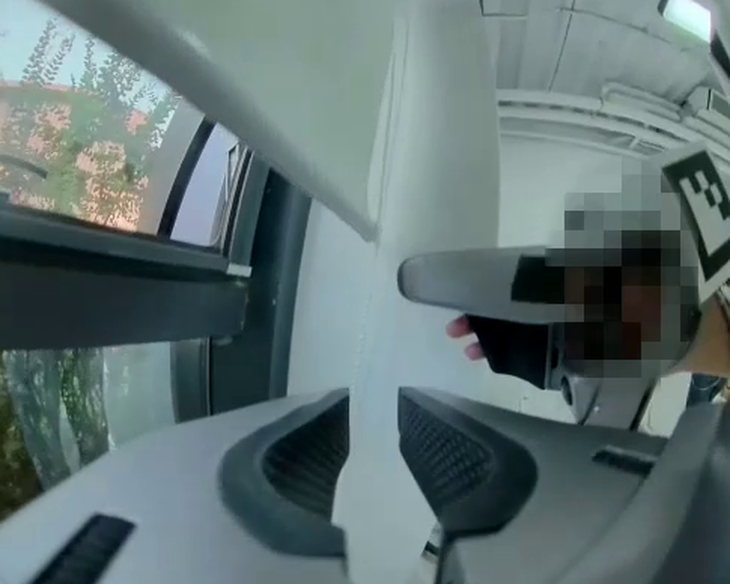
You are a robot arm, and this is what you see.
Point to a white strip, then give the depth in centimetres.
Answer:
column 413, row 196, 24 centimeters
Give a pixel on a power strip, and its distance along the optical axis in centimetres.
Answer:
No power strip in view.
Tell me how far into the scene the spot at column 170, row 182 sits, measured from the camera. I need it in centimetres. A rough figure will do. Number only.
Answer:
30
